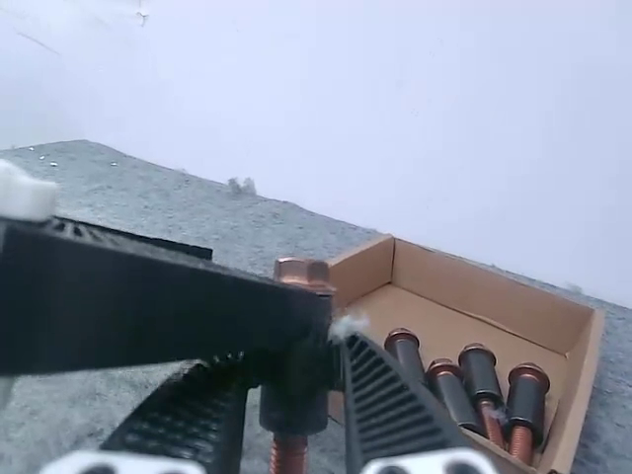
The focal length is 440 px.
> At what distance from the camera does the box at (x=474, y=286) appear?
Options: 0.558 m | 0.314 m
0.314 m
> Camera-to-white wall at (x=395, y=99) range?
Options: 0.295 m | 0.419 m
0.419 m
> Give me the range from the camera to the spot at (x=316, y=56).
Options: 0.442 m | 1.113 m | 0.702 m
0.442 m
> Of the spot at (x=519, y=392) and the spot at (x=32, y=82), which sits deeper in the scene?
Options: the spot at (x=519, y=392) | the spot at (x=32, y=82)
the spot at (x=32, y=82)
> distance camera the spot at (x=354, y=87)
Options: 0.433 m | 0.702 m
0.433 m
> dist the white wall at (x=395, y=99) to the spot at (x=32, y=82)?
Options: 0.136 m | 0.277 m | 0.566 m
0.566 m
